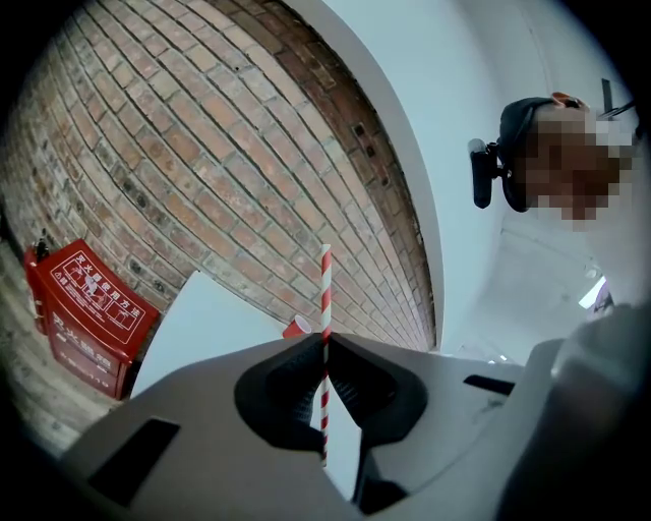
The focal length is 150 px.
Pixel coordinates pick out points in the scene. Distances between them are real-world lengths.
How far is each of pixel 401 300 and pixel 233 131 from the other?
3.770 ft

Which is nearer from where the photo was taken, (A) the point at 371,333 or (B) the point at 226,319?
(B) the point at 226,319

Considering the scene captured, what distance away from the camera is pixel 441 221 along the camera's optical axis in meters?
0.54

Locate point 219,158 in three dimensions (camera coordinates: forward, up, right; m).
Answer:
(0.307, 0.257, -0.271)

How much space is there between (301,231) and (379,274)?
1.483 ft

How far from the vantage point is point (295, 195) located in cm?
43.0

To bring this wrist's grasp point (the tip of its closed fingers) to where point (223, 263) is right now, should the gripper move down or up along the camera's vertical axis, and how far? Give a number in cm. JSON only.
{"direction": "up", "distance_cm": 4.0}

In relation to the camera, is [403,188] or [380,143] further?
[403,188]

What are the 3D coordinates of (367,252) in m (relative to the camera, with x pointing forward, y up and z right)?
(0.638, 0.024, 0.181)

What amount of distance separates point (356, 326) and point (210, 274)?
2.475 ft

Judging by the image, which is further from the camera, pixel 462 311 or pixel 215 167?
pixel 462 311

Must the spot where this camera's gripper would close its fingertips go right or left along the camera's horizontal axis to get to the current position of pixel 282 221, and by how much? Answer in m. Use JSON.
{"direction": "left", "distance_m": 0.136}

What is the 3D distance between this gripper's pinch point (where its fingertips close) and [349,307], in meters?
0.66

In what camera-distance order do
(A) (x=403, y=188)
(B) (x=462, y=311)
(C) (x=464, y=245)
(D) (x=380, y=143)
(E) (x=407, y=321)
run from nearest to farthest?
(D) (x=380, y=143) → (A) (x=403, y=188) → (C) (x=464, y=245) → (E) (x=407, y=321) → (B) (x=462, y=311)

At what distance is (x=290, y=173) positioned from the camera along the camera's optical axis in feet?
1.31

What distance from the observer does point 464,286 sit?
108.5 cm

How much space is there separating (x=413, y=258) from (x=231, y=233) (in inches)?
34.38

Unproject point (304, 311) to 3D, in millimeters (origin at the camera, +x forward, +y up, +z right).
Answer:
(619, -223, -85)

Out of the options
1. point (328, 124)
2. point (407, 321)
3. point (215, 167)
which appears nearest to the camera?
point (215, 167)

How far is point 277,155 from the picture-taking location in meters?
0.36

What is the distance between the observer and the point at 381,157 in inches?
19.19

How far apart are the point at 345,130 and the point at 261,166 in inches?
11.19

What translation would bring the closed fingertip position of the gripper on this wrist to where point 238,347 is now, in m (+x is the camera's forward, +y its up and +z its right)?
(0.202, -0.161, -0.216)

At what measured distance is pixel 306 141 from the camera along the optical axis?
0.38 metres

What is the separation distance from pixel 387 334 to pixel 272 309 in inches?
36.66

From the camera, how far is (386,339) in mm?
1099

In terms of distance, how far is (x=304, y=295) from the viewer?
58.5cm
